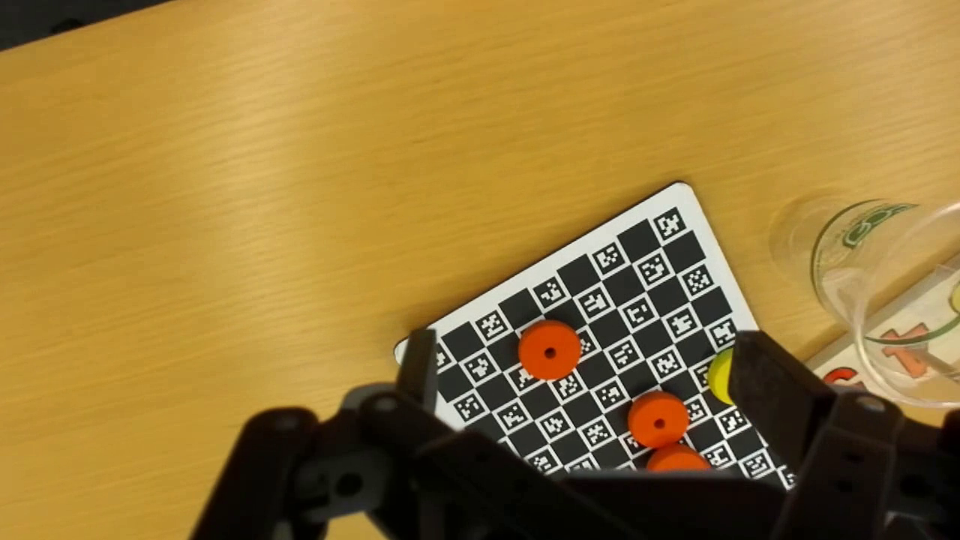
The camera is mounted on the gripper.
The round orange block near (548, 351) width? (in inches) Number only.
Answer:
1.5
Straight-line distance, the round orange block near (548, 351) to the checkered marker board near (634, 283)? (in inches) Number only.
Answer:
2.6
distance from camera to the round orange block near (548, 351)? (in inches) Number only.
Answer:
13.2
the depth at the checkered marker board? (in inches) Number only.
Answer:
12.9
